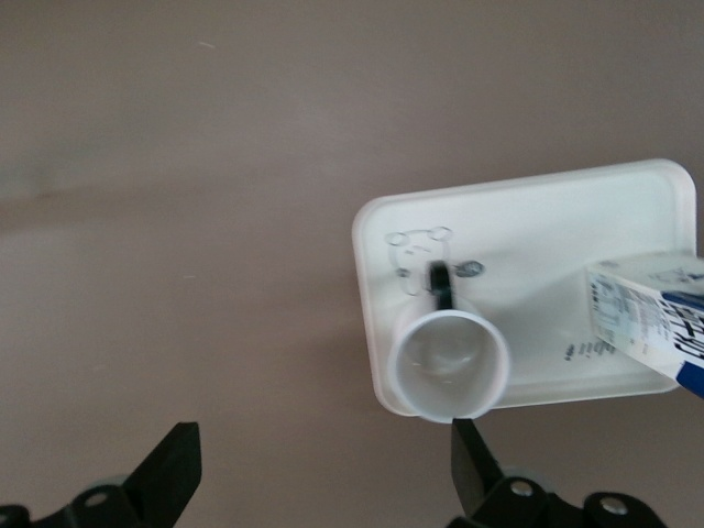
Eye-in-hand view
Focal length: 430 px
If the gripper moves 610 mm in the direction it points, is it still short of the cup seen at x=448, y=358, or not?

No.

Align with the cup seen at x=448, y=358: left or right?

Right.

